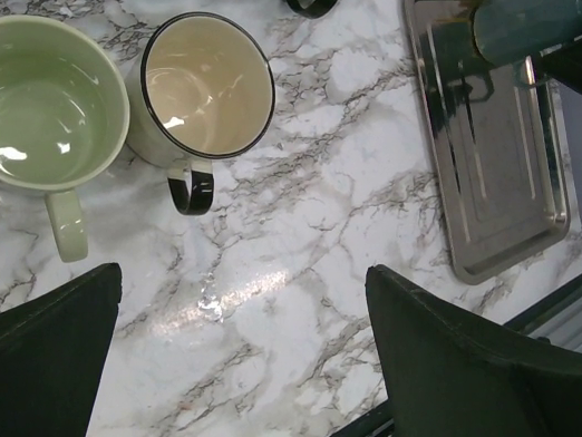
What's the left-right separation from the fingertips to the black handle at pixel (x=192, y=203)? left 36 millimetres
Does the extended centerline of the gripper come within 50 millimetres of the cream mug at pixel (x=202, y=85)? no
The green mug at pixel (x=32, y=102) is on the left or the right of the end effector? left
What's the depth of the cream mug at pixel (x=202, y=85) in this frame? 345 millimetres
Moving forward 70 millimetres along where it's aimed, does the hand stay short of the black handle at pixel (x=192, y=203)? yes
